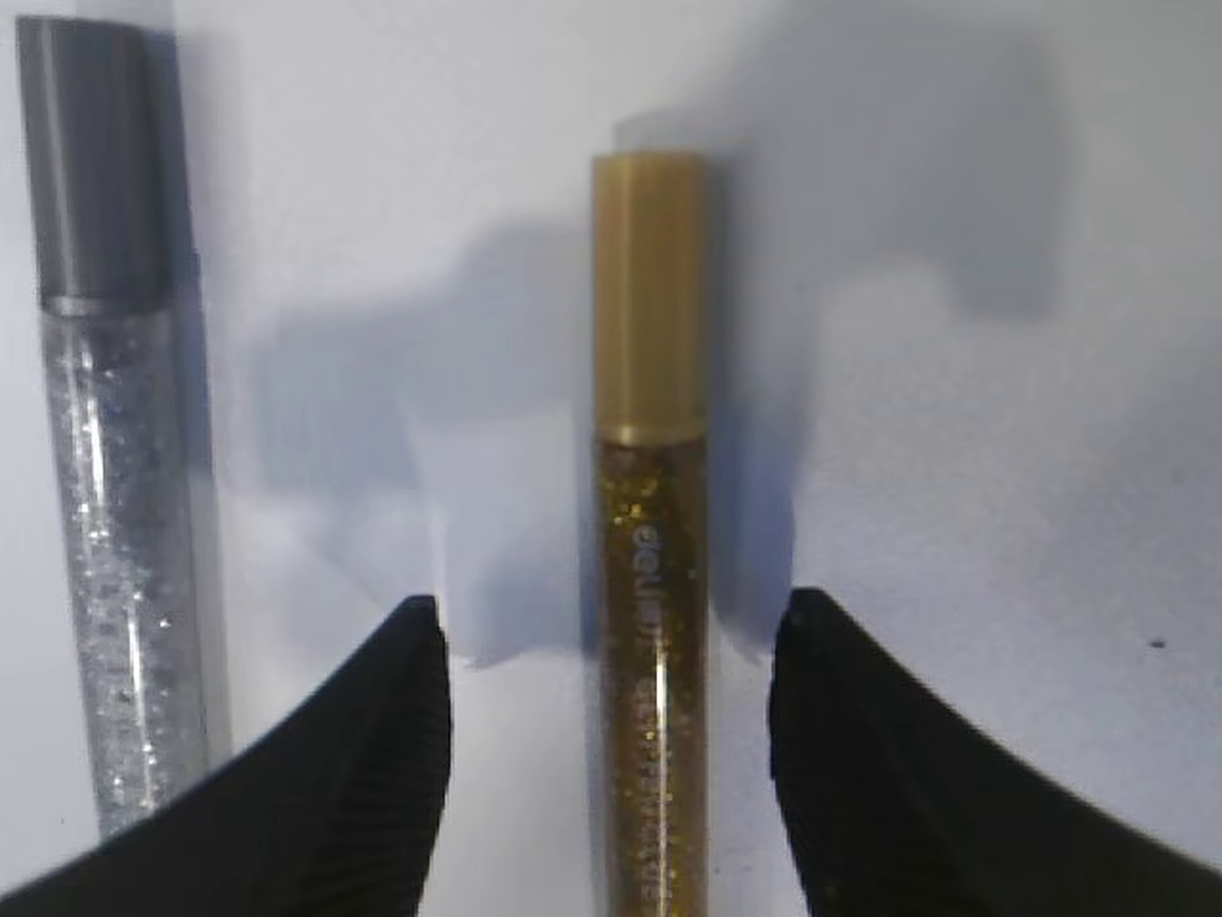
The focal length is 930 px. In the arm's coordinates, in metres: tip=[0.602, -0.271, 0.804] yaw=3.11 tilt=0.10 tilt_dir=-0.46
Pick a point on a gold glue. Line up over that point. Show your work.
Gold glue: at (650, 537)
Where the gripper would land: (605, 619)
Gap right in the image: about 0.006 m
Gap up in the image: about 0.014 m
Image right, in the arm's axes = (cos(yaw), sin(yaw)) = (cos(3.11), sin(3.11)) = (-1.000, 0.032)
Image up, in the arm's axes = (-sin(yaw), cos(yaw)) = (-0.032, -1.000)
Move = gap right * image right + gap up * image up = 0.006 * (-1.000, 0.032) + 0.014 * (-0.032, -1.000) = (-0.006, -0.014) m
Target = tip + move = (0.602, -0.271) + (-0.006, -0.014) = (0.596, -0.285) m
Distance to move = sqrt((-0.006)^2 + (-0.014)^2) = 0.015 m
Lined up before moving (within 0.02 m)? 0.015 < 0.02, so yes
